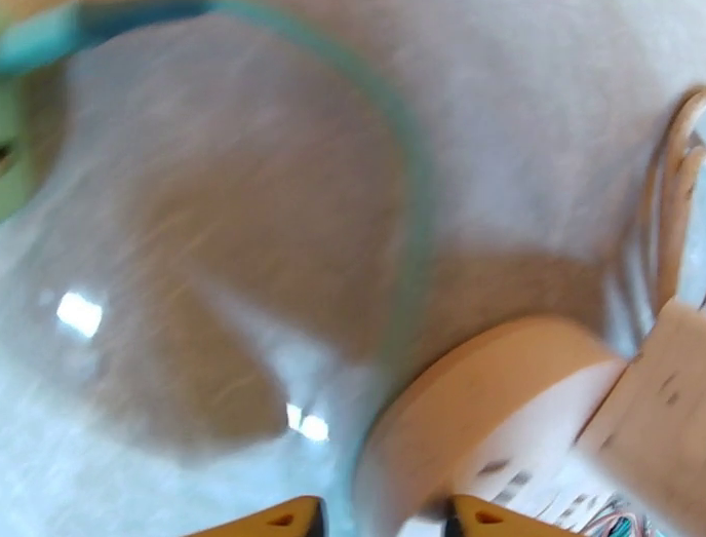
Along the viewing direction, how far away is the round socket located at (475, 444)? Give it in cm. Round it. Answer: The range from the camera to the round socket located at (475, 444) is 8 cm.
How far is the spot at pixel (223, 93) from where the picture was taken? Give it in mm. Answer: The spot at pixel (223, 93) has a depth from the camera of 73 mm.
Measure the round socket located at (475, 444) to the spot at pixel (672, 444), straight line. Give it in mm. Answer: The 3D distance between the round socket located at (475, 444) and the spot at pixel (672, 444) comes to 49 mm.
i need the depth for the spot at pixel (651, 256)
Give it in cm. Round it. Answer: The spot at pixel (651, 256) lies at roughly 13 cm from the camera.
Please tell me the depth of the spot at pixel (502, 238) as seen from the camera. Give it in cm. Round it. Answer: The spot at pixel (502, 238) is at a depth of 10 cm.
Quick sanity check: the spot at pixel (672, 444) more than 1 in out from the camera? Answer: yes
